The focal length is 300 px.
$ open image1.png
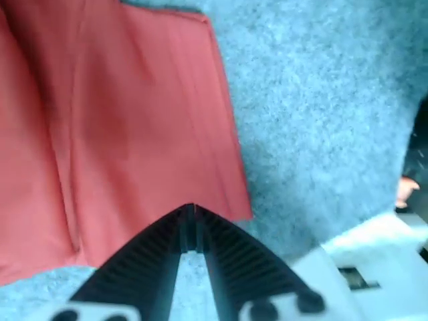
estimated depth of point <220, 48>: 130 mm
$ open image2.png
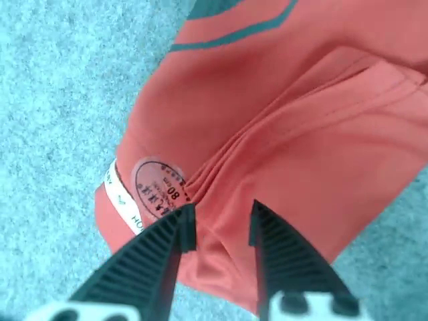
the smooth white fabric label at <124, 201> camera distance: 145 mm
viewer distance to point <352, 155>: 139 mm
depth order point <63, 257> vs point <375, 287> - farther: Point <63, 257>
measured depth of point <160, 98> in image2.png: 140 mm
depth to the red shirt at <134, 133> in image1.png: 145 mm
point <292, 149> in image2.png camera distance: 143 mm
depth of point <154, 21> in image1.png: 120 mm
